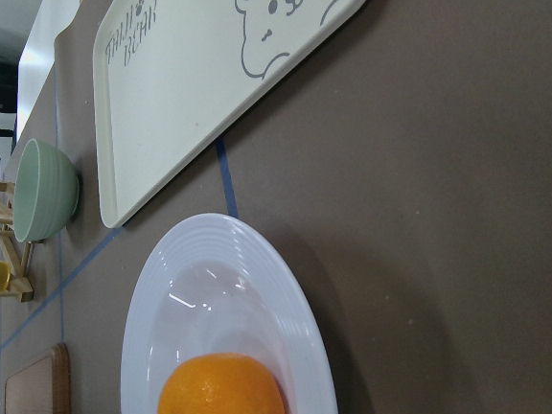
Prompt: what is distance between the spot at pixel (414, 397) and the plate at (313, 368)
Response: 47 mm

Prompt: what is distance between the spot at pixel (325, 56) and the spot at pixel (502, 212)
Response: 138 mm

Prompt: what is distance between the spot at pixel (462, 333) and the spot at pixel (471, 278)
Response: 23 mm

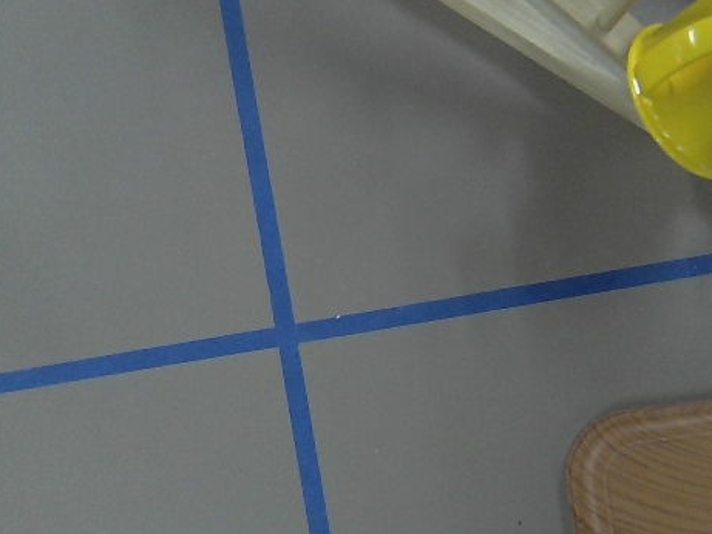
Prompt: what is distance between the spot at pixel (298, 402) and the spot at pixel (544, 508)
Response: 132 mm

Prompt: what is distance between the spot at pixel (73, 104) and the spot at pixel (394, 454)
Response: 240 mm

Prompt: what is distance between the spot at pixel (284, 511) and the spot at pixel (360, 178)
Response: 171 mm

